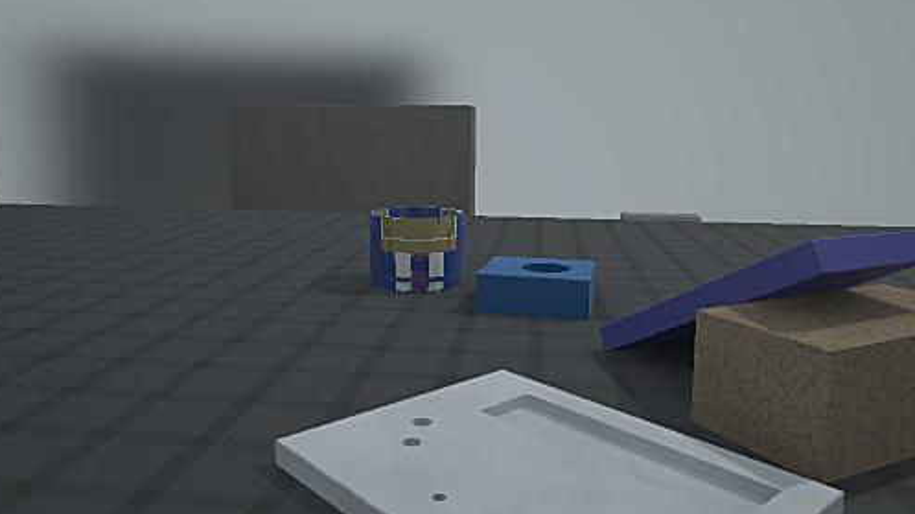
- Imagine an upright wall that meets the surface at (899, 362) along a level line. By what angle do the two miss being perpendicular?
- 90°
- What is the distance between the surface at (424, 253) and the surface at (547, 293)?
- 10.1 centimetres
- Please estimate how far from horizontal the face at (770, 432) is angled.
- 90°
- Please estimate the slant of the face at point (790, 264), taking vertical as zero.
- 0°
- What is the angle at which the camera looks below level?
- 11°
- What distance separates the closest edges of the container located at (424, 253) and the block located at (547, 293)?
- 2.7 centimetres
